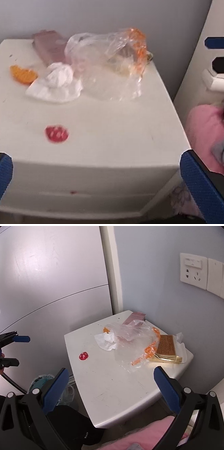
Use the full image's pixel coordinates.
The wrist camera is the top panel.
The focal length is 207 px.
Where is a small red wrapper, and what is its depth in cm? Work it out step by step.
Position in the image: (56, 134)
Opposite edges: (45, 134), (68, 134)
Apparent size = 68 - 45 = 23 px
Actual size ≈ 3.2 cm
Distance from the camera = focal length * actual size / apparent size = 207 * 3.2 / 23 = 28.8 cm
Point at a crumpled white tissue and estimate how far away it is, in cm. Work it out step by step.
Position in the image: (57, 82)
Opposite edges: (44, 101), (73, 71)
Apparent size = sqrt((73 - 44)^2 + (101 - 71)^2) = 42 px
Actual size ≈ 6.9 cm
Distance from the camera = focal length * actual size / apparent size = 207 * 6.9 / 42 = 34.0 cm
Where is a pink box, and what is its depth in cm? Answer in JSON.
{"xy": [49, 44], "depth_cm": 40.9}
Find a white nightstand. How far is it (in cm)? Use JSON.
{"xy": [97, 142], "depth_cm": 27.8}
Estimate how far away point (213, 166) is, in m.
0.323
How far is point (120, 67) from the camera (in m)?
0.338
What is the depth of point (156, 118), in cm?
33.1
